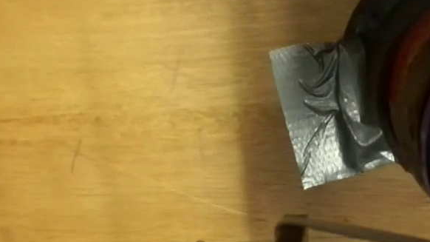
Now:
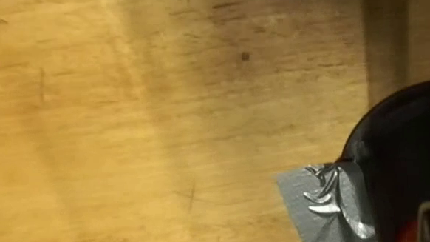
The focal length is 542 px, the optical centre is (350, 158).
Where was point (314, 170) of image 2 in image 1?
[313, 50]
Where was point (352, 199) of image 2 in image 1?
[352, 92]
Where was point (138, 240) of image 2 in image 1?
[112, 123]
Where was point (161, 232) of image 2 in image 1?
[138, 115]
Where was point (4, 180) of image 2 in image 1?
out of view
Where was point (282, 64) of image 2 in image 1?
out of view
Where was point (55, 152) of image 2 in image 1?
out of view
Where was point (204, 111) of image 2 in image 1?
out of view
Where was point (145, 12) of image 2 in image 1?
out of view
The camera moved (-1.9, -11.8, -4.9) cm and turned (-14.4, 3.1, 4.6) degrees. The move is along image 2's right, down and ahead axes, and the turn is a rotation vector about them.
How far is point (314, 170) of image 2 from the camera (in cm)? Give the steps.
In image 1: (313, 50)
Lens distortion: small
Corrected for the turn = (313, 50) rotated by (14.4, -3.1, -4.6) degrees = (264, -98)
Shift in y = -98 - 170 = -268 px
Pixels from centre = -98 - 158 = -256 px
Depth = (focal length * move down - pixels from centre * move ahead) / shift = (542 * (-11.8) - (-256) * (-4.9)) / (-268) = (-6395.6 - 1254.4) / (-268) = -7650 / (-268) = 28.5 cm
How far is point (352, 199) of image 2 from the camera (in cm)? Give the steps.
In image 1: (352, 92)
Lens distortion: small
Corrected for the turn = (352, 92) rotated by (14.4, -3.1, -4.6) degrees = (310, -53)
Shift in y = -53 - 199 = -252 px
Pixels from centre = -53 - 158 = -211 px
Depth = (focal length * move down - pixels from centre * move ahead) / shift = (542 * (-11.8) - (-211) * (-4.9)) / (-252) = (-6395.6 - 1033.9) / (-252) = -7429.5 / (-252) = 29.5 cm
